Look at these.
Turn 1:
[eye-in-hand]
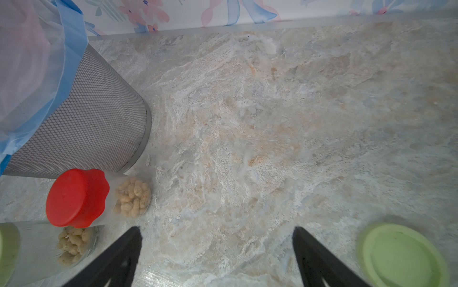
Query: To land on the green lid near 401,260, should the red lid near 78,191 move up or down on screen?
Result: down
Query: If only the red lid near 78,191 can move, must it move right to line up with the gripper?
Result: yep
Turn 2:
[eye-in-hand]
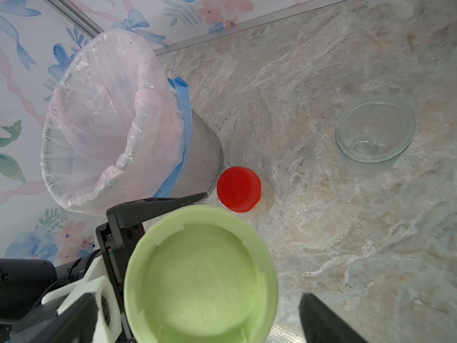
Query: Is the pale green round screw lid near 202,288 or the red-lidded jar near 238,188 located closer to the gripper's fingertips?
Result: the pale green round screw lid
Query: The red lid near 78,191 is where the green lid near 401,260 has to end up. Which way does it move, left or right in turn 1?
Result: left
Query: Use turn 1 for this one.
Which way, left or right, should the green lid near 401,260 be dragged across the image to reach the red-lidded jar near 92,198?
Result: left
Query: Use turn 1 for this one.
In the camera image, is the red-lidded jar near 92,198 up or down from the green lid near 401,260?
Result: up
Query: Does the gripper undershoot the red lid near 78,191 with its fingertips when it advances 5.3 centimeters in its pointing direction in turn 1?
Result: yep
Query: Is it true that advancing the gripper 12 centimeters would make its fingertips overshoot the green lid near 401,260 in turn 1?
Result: yep
